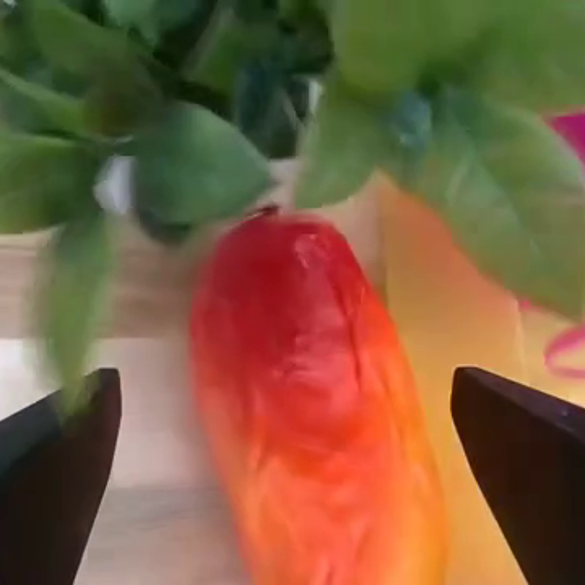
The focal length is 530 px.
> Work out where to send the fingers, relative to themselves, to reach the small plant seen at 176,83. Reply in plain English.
The fingertips need to go 2.0 cm to the left, 5.8 cm up and 1.5 cm back.
